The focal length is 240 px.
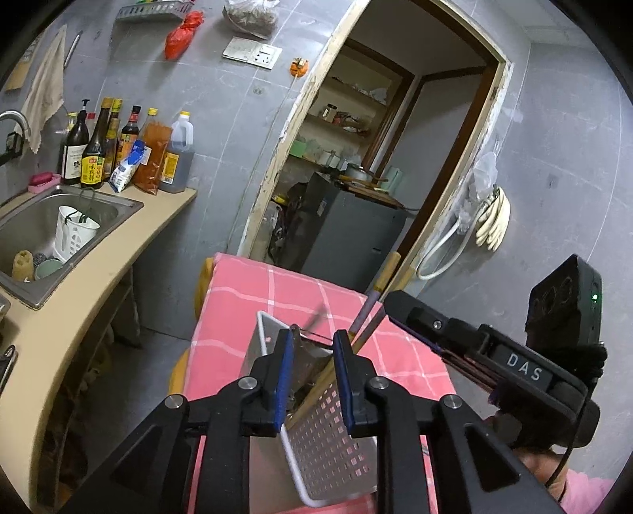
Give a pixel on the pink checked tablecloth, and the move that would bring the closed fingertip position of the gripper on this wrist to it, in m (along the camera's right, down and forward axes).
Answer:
[257, 300], offset (-0.088, 0.004, 0.246)

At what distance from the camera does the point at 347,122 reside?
69.26 inches

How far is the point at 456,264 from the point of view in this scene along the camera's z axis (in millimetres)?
924

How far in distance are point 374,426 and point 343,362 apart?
0.100ft

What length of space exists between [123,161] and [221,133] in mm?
327

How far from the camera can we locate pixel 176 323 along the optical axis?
0.998 m

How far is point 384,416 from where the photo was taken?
0.206ft

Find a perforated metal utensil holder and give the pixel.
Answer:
(328,431)

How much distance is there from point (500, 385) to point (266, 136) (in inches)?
31.67

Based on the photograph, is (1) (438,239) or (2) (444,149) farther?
(2) (444,149)

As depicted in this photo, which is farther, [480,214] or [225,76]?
[480,214]

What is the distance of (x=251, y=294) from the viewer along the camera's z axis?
380 mm

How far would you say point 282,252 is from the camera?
1.829 metres

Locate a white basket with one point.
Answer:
(73, 233)

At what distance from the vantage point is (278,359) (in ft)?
0.292

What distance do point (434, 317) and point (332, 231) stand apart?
118.1cm

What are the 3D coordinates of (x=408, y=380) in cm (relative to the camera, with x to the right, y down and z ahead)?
(17.2, 18.9, 38.7)

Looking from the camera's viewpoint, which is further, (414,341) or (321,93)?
(321,93)

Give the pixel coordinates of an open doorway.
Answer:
(376, 178)

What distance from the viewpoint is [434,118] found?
1259mm

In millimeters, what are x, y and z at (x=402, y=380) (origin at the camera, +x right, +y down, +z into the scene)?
(158, 184, 382)
